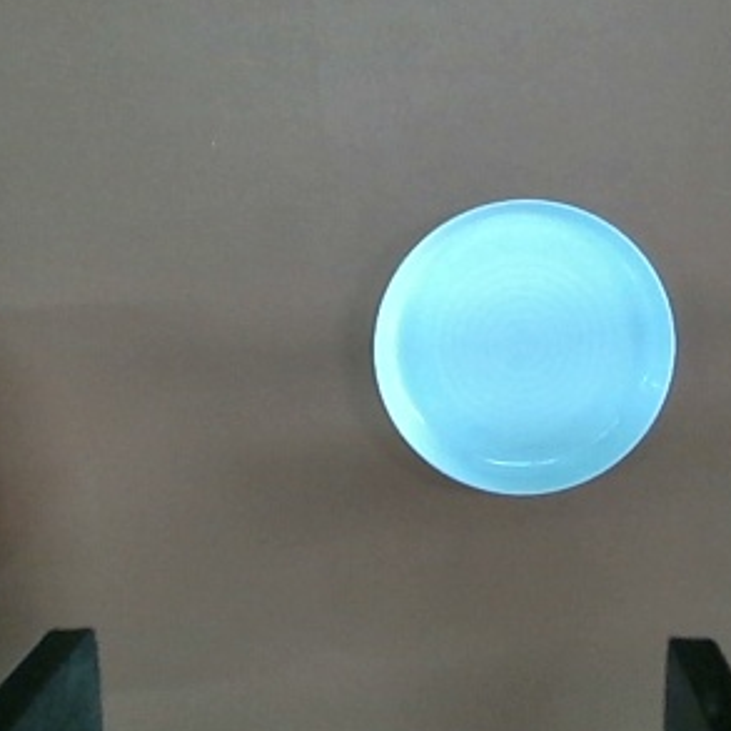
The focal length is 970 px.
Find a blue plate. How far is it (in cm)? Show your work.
Position in the image: (525, 345)
Opposite edges: (375, 348), (674, 348)
Size in the image = 674 - 375 = 299 px
Actual size ≈ 18.4 cm
Depth = focal length × actual size / size in the image = 970 × 18.4 / 299 = 59.7 cm
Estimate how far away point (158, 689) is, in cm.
64.2
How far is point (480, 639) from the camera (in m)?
0.641
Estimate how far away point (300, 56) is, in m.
0.585
